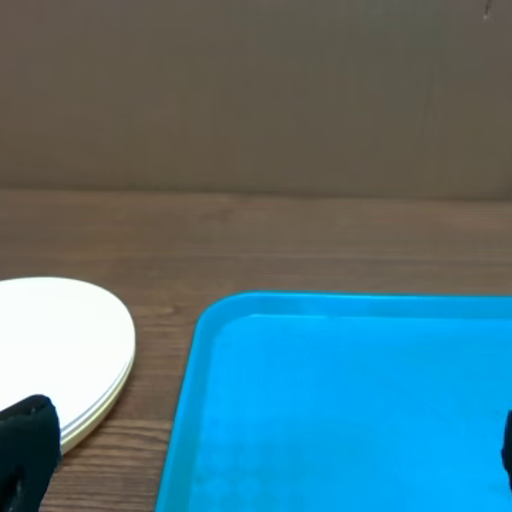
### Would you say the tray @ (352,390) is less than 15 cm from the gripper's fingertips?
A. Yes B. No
B. No

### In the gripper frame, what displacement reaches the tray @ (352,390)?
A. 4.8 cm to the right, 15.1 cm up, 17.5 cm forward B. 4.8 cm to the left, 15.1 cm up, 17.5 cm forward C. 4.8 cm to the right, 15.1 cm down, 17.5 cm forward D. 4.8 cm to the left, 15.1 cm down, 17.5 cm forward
C. 4.8 cm to the right, 15.1 cm down, 17.5 cm forward

